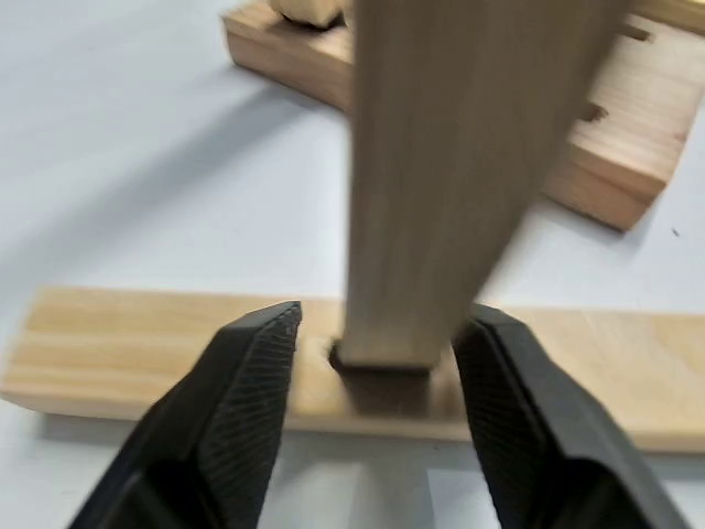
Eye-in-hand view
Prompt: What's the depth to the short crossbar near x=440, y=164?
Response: 4.5 cm.

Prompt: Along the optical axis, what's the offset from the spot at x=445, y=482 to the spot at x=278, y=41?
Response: 8.7 cm.

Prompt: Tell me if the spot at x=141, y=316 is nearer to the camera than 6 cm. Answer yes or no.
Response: No.

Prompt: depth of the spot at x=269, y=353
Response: 7.4 cm.

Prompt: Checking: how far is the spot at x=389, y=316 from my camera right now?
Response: 7.0 cm.

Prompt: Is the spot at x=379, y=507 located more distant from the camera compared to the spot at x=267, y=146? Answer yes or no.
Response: No.

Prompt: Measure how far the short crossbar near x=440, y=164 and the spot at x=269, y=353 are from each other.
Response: 5.3 cm.

